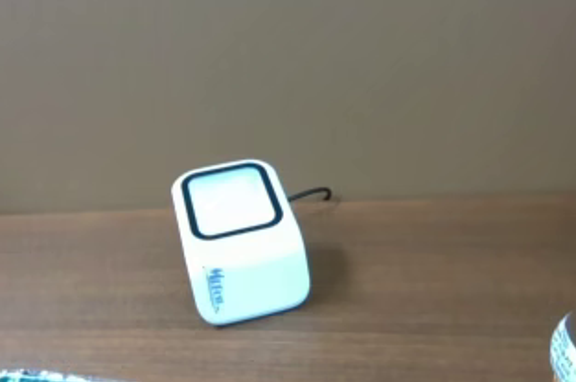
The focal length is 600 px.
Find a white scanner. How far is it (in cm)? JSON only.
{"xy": [236, 221], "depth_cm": 45.7}
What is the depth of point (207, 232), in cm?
45.1
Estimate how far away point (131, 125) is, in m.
0.648
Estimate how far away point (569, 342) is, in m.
0.194
